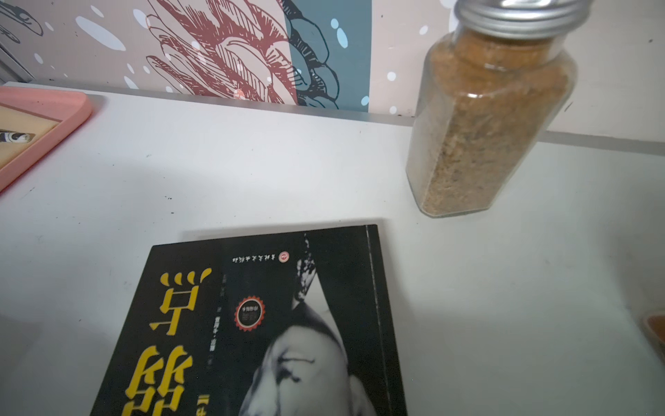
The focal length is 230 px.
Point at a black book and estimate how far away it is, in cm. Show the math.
Pixel: (257, 330)
Edge pixels: (125, 320), (391, 320)
Size in pixels = 391 - 125 = 266 px
True size ≈ 15.4 cm
Distance from the camera = focal length * true size / size in pixels = 230 * 15.4 / 266 = 13.3 cm
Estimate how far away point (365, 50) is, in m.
0.249
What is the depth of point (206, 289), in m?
0.143
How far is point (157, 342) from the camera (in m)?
0.130
